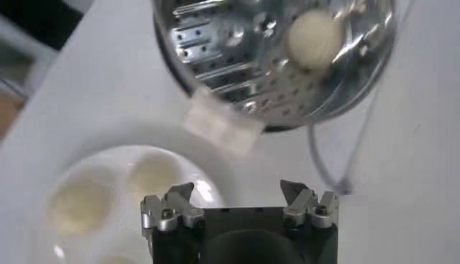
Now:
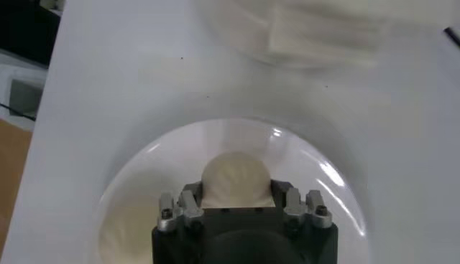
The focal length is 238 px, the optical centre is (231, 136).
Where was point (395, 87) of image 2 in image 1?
[279, 158]
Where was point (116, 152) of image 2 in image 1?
[79, 147]
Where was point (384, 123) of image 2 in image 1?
[265, 179]
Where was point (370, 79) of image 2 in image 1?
[265, 148]
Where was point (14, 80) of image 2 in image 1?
out of view
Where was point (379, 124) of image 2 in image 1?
[261, 178]
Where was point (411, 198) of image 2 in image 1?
hidden
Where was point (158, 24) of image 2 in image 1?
[138, 68]
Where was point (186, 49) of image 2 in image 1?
[152, 92]
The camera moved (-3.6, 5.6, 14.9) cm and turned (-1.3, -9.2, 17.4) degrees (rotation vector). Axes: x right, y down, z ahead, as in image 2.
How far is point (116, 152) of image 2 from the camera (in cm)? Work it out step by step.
Same point in image 1: (79, 147)
Lens distortion: small
With the camera's turn undone = (79, 147) rotated by (1.3, 9.2, -17.4) degrees = (136, 177)
Disparity in y = 177 - 152 = 25 px
Pixels from centre = 177 - 136 = 41 px
Depth = (focal length · move down - pixels from centre · move ahead) / disparity = (238 · 5.6 - 41 · 14.9) / 25 = (1332.8 - 610.9) / 25 = 721.9 / 25 = 28.9 cm
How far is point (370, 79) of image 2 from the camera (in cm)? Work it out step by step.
Same point in image 1: (265, 148)
Lens distortion: small
With the camera's turn undone = (265, 148) rotated by (1.3, 9.2, -17.4) degrees = (306, 126)
Disparity in x = 306 - 370 = -64 px
Pixels from centre = 306 - 231 = 75 px
Depth = (focal length · move right - pixels from centre · move ahead) / disparity = (238 · (-3.6) - 75 · 14.9) / (-64) = (-856.8 - 1117.5) / (-64) = -1974.3 / (-64) = 30.8 cm
